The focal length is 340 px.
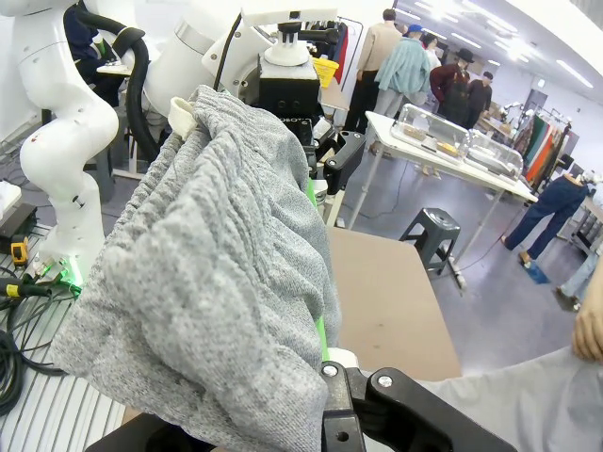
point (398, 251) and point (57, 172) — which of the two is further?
point (398, 251)

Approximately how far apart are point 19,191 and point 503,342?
2.66 metres

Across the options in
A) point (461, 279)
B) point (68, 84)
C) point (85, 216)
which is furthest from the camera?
point (461, 279)

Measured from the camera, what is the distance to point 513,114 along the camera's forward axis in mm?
5029

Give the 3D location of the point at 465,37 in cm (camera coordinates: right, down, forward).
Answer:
(277.6, -333.4, 463.0)

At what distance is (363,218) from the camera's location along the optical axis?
2751 mm

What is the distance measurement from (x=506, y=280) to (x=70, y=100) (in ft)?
10.19

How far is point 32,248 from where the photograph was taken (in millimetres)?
695

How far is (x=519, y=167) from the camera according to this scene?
1829 mm

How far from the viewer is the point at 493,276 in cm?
258.2

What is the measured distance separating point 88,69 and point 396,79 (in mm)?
2980

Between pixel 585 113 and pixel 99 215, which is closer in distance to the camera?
pixel 99 215

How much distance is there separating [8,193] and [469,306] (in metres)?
2.59

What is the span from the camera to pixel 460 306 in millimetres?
2159

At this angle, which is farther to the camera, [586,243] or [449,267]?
[586,243]

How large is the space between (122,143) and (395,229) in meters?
2.27

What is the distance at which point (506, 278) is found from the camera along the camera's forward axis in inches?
103.05

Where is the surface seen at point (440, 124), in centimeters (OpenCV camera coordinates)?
(82.8, -65.4, 185.5)

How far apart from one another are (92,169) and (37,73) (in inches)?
76.19

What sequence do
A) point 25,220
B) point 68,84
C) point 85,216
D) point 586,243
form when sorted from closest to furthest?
point 68,84 → point 85,216 → point 25,220 → point 586,243

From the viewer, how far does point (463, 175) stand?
5.836ft

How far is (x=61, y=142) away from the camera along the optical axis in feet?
1.57

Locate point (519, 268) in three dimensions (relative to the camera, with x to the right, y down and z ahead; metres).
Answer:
(2.098, 0.331, 2.819)
